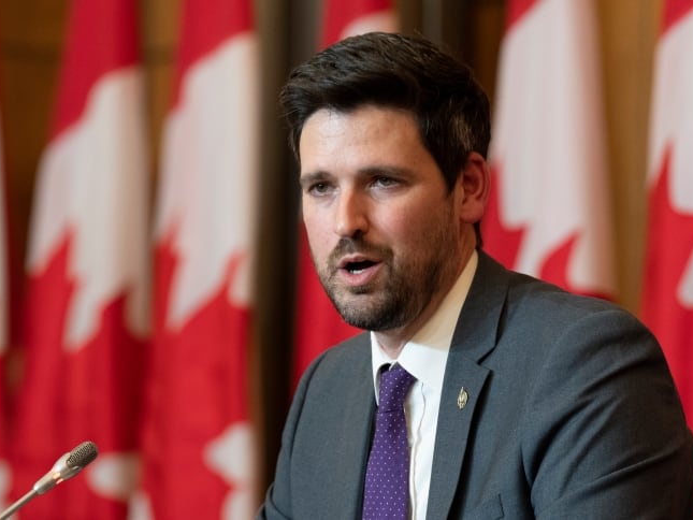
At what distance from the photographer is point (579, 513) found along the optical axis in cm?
349

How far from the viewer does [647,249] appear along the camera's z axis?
6.63 meters

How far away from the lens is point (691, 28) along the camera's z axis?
625cm

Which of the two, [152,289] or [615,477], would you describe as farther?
[152,289]

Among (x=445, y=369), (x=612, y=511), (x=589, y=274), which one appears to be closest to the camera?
(x=612, y=511)

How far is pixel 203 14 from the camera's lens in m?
7.99

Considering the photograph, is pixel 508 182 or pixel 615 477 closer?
pixel 615 477

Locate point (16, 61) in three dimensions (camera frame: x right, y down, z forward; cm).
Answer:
(-142, -85, 948)

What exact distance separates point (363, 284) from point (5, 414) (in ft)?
14.1

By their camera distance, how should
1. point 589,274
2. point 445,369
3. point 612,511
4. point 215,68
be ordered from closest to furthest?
point 612,511
point 445,369
point 589,274
point 215,68

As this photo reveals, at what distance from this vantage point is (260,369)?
822 cm

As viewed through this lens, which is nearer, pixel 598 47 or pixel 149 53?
pixel 598 47

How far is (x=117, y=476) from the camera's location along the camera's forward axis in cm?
797

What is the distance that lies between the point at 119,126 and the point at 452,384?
420 cm

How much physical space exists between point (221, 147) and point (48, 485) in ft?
14.3

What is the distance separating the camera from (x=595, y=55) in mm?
6817

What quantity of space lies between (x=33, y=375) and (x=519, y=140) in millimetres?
2251

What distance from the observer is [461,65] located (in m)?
4.33

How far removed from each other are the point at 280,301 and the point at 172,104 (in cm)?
88

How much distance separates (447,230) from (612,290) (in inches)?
99.5

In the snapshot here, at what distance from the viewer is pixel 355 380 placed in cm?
474

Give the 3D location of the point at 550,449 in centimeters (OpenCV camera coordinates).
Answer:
(34, 31, 365)

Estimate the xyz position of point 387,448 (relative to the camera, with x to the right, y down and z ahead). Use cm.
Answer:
(8, 37, 428)
